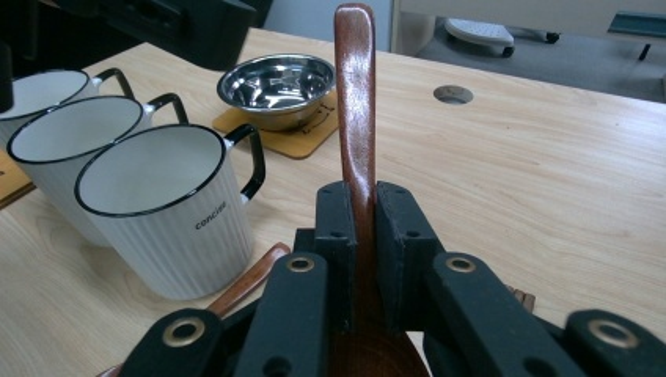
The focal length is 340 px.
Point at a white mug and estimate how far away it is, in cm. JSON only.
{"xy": [179, 255], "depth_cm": 20.7}
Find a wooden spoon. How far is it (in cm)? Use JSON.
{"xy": [253, 278], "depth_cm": 25.0}
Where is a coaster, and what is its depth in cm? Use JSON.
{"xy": [294, 143], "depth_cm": 37.0}
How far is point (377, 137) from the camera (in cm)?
37.9
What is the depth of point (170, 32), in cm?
10.6
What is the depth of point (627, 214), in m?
0.284
